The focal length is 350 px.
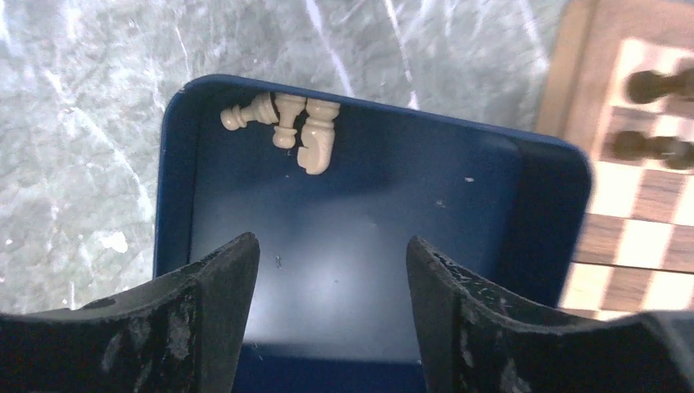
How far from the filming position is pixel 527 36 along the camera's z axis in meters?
0.197

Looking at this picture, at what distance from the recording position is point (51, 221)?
185 mm

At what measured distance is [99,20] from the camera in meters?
0.168

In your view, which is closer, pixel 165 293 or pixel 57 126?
pixel 165 293

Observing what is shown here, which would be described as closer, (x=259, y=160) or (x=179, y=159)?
(x=179, y=159)

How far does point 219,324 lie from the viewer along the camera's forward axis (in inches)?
4.01

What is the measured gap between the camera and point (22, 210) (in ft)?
0.597

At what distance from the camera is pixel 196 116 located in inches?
6.66

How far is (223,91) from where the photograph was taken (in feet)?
0.571

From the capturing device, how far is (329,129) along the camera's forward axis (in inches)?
6.93

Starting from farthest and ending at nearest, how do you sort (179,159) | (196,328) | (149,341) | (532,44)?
(532,44) → (179,159) → (196,328) → (149,341)

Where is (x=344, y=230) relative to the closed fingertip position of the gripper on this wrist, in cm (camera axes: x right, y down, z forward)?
(0.5, 0.1, 5.6)

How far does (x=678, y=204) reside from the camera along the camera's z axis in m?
0.204

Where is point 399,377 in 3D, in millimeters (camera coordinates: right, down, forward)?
(35, 115, 227)

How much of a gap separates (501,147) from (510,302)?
147 mm

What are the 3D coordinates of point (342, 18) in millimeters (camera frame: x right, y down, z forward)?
(-2, -93, 182)

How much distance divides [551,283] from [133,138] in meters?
0.223

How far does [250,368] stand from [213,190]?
11.3 cm

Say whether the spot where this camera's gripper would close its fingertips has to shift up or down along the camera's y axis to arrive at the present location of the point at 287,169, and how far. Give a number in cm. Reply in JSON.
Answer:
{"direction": "up", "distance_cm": 3.4}

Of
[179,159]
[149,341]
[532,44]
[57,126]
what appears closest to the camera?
[149,341]

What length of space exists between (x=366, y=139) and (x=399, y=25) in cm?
6.2

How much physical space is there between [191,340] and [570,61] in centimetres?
21.4

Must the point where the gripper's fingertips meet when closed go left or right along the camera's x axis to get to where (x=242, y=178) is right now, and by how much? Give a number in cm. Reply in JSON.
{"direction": "left", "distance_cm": 5.0}

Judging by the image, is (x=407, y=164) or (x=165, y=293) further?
(x=407, y=164)

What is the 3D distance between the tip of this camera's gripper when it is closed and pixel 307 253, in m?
0.060

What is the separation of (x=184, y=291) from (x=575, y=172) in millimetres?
167

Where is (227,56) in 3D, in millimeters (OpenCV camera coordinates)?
(-60, -73, 179)
